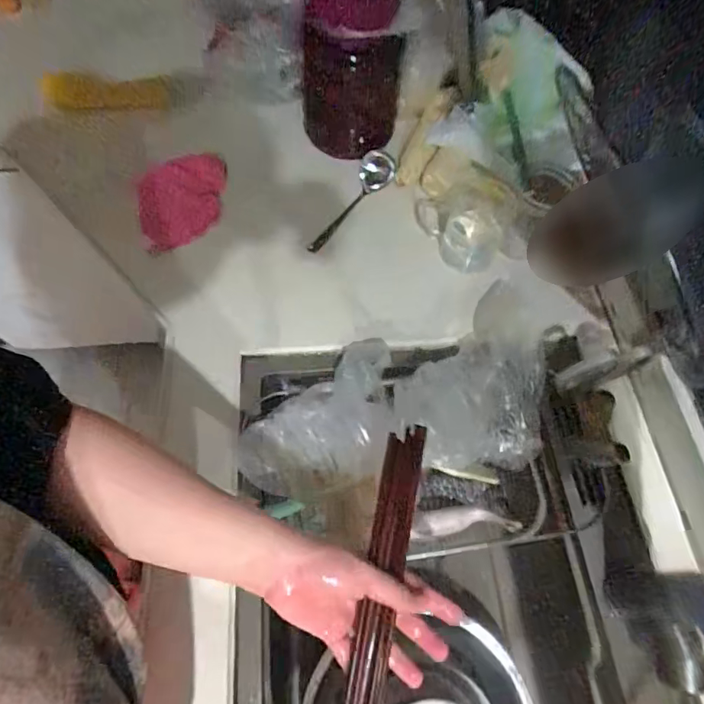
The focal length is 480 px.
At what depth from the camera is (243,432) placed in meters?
0.546

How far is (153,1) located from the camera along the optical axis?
1.650 ft

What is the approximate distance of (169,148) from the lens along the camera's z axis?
0.670 m

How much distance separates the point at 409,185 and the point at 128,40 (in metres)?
0.419

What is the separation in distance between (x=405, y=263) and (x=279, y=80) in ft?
1.011

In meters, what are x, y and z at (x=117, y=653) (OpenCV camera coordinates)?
(-0.152, 0.196, 0.309)

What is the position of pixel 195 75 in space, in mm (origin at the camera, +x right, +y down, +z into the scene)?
(-203, -359, 616)

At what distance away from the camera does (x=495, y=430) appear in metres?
0.517

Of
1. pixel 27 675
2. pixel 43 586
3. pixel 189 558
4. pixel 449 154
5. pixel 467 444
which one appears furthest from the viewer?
pixel 449 154

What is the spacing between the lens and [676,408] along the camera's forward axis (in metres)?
0.533

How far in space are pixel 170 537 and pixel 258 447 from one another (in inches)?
7.08

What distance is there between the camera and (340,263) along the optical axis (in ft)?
2.296

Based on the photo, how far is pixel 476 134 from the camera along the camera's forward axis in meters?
0.701

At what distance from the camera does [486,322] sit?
62.2cm

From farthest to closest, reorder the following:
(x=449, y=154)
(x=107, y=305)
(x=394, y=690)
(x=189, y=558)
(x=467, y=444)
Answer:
(x=107, y=305) → (x=449, y=154) → (x=394, y=690) → (x=467, y=444) → (x=189, y=558)

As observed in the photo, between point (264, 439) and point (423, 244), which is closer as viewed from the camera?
point (264, 439)

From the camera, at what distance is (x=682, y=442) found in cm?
53.7

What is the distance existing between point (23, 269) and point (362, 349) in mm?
828

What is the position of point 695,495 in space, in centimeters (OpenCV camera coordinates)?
(38.4, 16.0, 53.2)

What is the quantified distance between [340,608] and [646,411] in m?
0.410

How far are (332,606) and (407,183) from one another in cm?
57.6

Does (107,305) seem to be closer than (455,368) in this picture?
No

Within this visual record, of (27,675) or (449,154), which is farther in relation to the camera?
(449,154)
